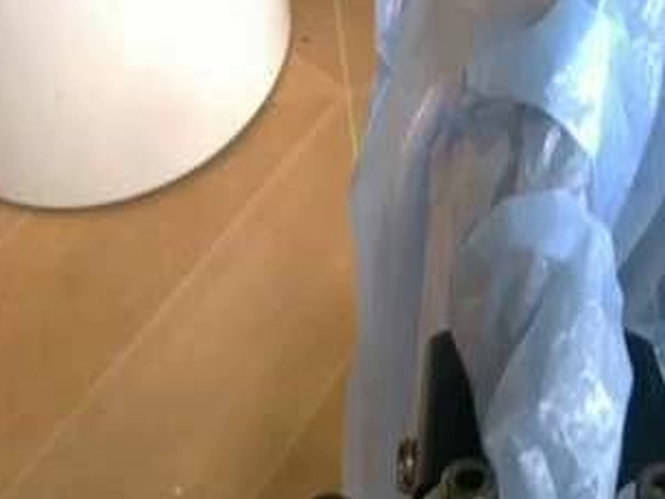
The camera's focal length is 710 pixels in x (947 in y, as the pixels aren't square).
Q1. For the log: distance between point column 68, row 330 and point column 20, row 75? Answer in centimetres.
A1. ~14.6 cm.

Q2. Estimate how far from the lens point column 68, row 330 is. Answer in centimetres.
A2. ~59.8 cm.

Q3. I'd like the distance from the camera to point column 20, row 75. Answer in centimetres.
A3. ~56.2 cm.

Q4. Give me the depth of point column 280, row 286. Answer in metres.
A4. ~0.603 m.

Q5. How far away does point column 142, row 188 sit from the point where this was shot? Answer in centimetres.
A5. ~64.4 cm.

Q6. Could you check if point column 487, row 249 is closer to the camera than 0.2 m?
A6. Yes.

